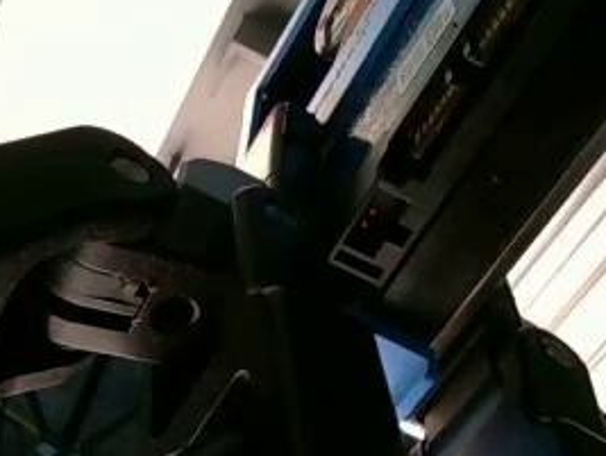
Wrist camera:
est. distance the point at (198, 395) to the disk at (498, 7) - 6 cm
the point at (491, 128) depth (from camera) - 11 cm
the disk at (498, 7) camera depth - 11 cm
